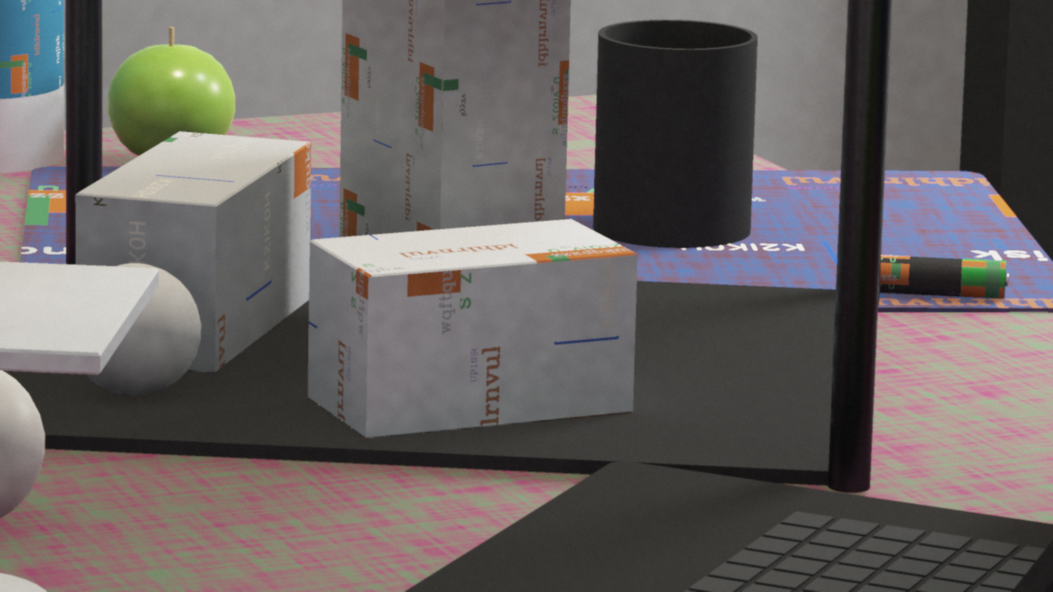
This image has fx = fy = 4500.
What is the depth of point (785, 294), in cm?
213.0
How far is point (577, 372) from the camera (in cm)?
190.7
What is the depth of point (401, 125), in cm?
200.8
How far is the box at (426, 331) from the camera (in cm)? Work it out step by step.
Real size ≈ 14.0 cm
Edge pixels: (308, 341), (635, 315)
Size in pixels = sqrt((635 - 308)^2 + (341 - 315)^2) = 328 px
Distance from the camera = focal length * real size / size in pixels = 4500 * 14.0 / 328 = 192.1 cm
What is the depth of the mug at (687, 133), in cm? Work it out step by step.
Real size ≈ 7.9 cm
Edge pixels: (596, 131), (754, 136)
Size in pixels = sqrt((754 - 596)^2 + (136 - 131)^2) = 158 px
Distance from the camera = focal length * real size / size in pixels = 4500 * 7.9 / 158 = 225.0 cm
